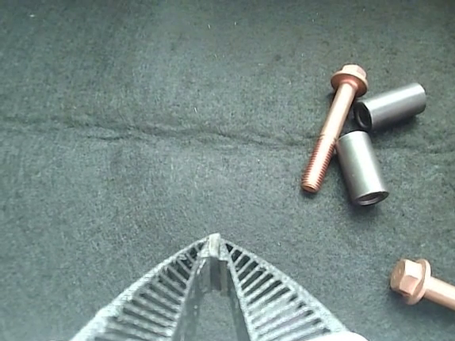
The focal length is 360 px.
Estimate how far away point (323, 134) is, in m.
0.18
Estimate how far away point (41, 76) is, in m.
0.20
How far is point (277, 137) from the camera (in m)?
0.19
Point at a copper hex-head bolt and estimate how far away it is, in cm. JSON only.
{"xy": [349, 83], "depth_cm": 18.5}
